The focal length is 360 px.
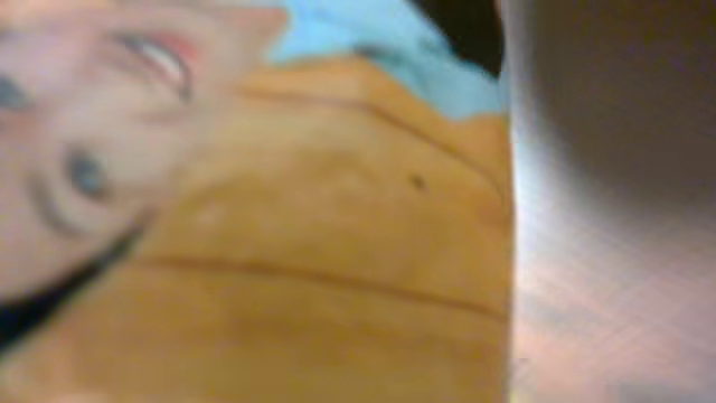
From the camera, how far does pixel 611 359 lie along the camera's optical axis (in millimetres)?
193

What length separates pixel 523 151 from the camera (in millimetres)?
156

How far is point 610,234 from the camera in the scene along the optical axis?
0.159 meters

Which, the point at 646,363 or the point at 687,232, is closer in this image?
the point at 687,232

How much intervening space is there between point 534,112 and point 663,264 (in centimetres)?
8.9

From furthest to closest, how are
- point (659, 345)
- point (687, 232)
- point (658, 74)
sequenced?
point (659, 345) → point (687, 232) → point (658, 74)

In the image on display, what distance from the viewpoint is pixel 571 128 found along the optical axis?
14.4cm

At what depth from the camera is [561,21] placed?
12.8 centimetres

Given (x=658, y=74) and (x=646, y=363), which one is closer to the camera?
(x=658, y=74)

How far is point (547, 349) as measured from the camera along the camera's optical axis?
0.682 feet

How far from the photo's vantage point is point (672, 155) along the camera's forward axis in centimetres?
13.5

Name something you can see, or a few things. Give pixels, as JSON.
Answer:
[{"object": "bag", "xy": [313, 246]}]

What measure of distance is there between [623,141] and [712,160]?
28 millimetres

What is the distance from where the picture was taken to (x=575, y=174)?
0.152m

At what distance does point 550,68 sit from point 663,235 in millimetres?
86

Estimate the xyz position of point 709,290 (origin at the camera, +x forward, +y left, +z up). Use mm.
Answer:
(155, -152, -39)

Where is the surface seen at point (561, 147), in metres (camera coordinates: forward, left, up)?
(0.149, -0.085, 0.022)
